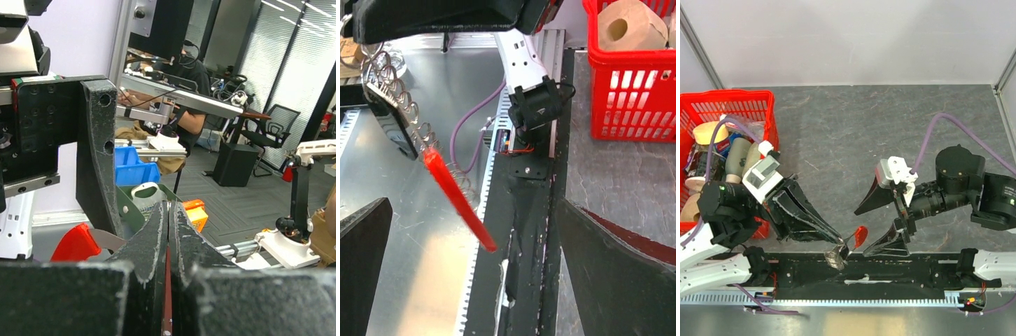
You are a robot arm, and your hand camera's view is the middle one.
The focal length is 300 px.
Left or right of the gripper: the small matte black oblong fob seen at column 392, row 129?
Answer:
Left.
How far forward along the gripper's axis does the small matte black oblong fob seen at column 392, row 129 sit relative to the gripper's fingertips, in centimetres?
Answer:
About 1.8 cm.
